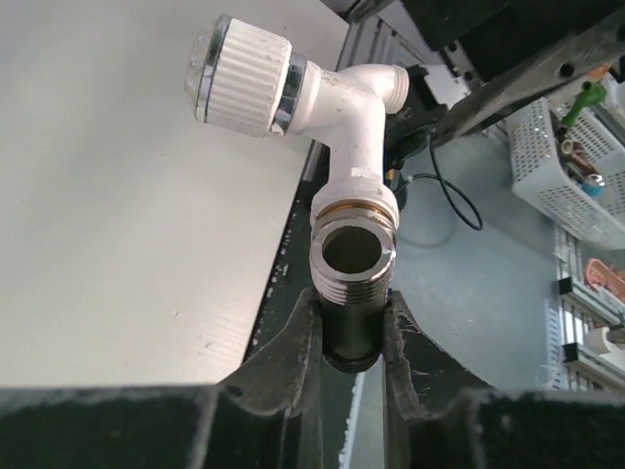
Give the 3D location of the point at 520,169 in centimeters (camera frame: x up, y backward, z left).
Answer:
(11.4, -80.1, -36.5)

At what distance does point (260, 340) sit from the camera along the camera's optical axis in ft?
1.482

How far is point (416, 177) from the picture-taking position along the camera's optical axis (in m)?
0.664

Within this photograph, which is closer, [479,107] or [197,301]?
[479,107]

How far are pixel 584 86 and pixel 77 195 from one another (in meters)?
0.853

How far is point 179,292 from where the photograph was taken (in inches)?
16.91

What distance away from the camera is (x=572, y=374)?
0.706 metres

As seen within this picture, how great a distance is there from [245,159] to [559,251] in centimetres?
61.6

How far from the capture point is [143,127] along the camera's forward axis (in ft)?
1.545

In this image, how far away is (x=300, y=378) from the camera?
3.18 inches

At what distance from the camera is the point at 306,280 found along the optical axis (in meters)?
0.505

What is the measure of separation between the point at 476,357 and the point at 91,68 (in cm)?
54.2

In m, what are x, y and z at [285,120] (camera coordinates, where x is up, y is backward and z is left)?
(0.041, -0.175, 0.009)

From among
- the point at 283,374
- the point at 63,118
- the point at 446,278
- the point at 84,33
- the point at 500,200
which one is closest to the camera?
the point at 283,374

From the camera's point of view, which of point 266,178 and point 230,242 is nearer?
point 230,242

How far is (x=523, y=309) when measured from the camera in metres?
0.700

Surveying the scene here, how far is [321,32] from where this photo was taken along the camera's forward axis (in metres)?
0.676

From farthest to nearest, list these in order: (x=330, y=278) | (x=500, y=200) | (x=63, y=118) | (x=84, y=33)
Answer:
(x=500, y=200) → (x=84, y=33) → (x=63, y=118) → (x=330, y=278)

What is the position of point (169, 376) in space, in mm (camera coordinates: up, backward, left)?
(-117, -402, 116)

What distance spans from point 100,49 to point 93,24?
0.091ft

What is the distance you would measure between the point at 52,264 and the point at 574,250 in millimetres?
844

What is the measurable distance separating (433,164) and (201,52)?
589mm

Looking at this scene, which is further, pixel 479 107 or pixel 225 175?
pixel 225 175
